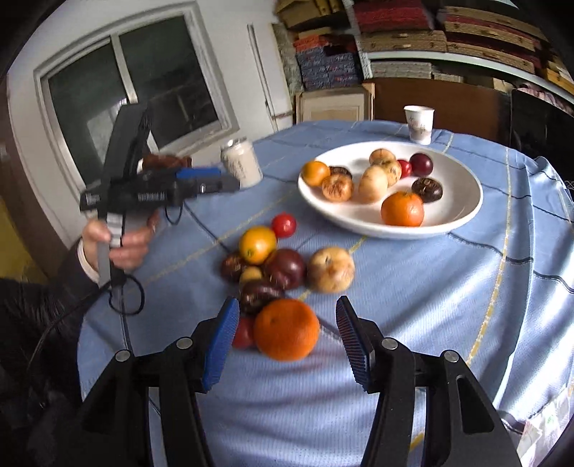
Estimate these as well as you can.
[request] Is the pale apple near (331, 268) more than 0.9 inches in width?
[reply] Yes
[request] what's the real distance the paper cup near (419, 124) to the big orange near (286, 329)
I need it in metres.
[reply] 0.497 metres
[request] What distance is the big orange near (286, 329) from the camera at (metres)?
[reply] 0.136 metres
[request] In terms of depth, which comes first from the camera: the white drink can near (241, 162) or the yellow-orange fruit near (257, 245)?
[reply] The yellow-orange fruit
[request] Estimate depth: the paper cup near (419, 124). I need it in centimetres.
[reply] 37.6 centimetres
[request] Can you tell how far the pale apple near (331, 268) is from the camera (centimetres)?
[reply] 17.7 centimetres
